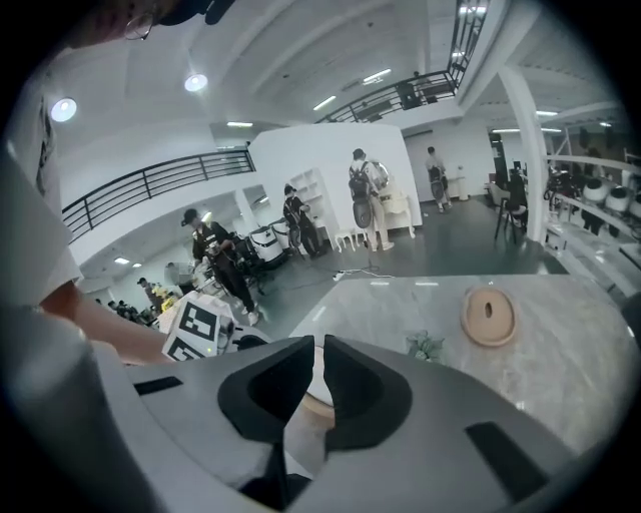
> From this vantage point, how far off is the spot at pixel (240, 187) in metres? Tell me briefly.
It's about 3.56 m away.
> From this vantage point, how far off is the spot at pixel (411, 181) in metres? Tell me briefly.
It's about 2.46 m away.
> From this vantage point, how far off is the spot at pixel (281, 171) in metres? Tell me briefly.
It's about 3.54 m away.
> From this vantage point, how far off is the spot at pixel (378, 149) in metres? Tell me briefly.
It's about 2.44 m away.
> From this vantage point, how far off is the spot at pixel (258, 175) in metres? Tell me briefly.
It's about 3.88 m away.
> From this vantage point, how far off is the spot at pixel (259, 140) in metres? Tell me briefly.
It's about 3.32 m away.
